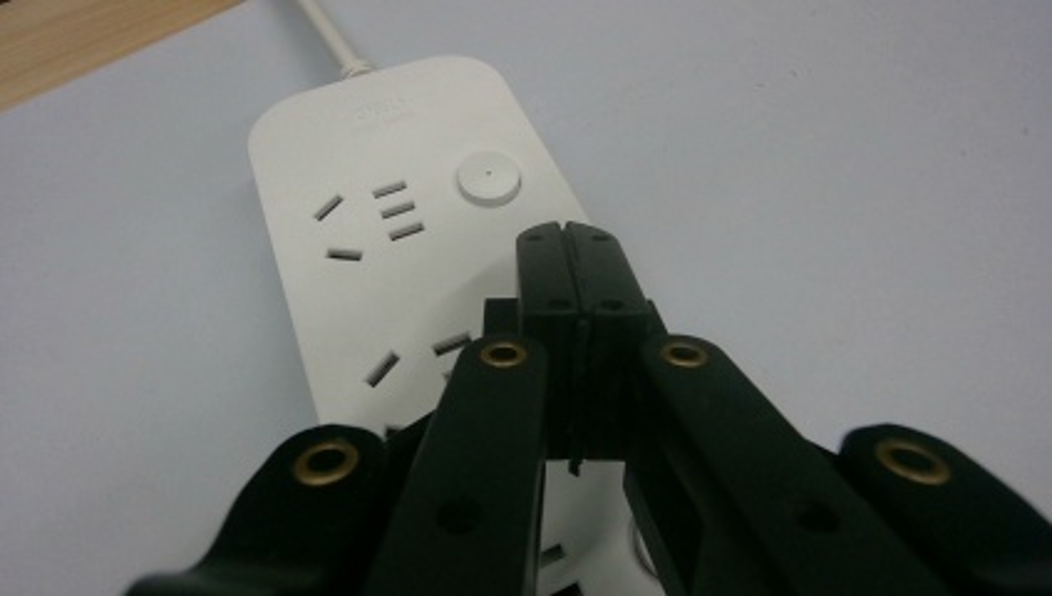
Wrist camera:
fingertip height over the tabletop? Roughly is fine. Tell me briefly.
The tips are 38 millimeters up.
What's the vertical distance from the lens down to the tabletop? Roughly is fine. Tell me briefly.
It's 131 millimeters up.
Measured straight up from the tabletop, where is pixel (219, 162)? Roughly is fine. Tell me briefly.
Its height is 0 millimeters.
